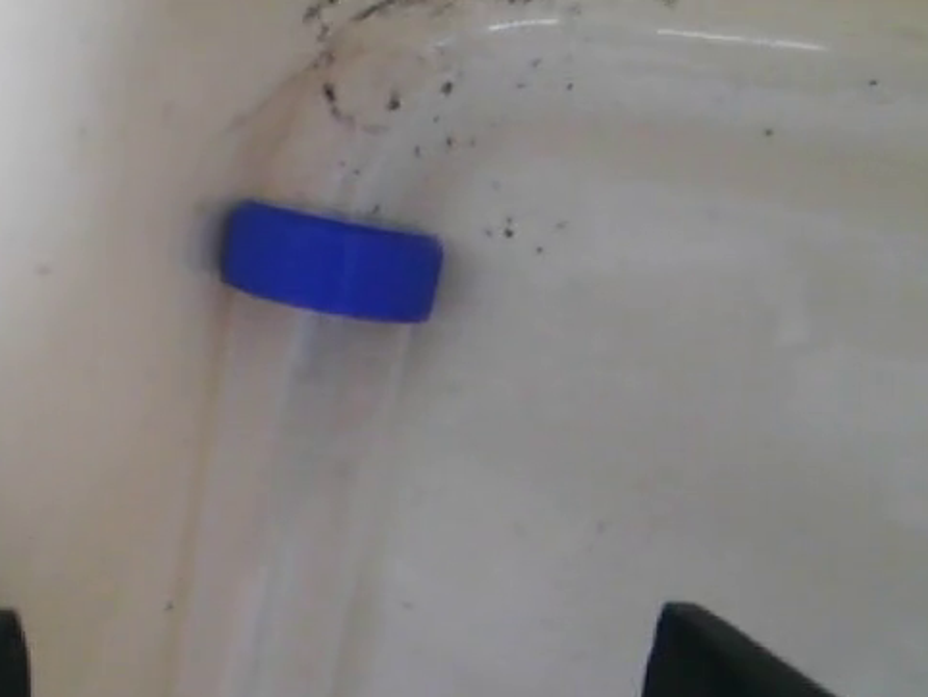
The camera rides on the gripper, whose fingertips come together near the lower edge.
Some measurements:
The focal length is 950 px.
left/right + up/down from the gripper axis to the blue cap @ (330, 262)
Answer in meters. Shift 0.001 meters to the left and 0.047 meters up.
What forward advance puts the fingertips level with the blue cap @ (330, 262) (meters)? 0.029 meters or so.
